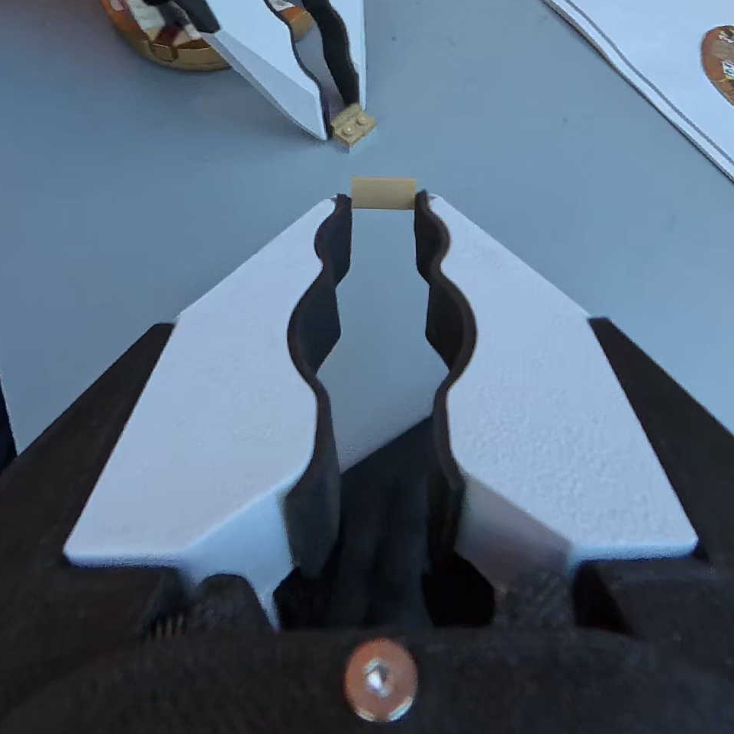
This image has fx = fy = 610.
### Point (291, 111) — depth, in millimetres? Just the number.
220

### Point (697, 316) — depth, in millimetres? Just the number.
214

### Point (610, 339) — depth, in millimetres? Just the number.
91

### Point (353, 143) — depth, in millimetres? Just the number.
236

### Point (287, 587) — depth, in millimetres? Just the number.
178

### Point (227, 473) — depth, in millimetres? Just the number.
76

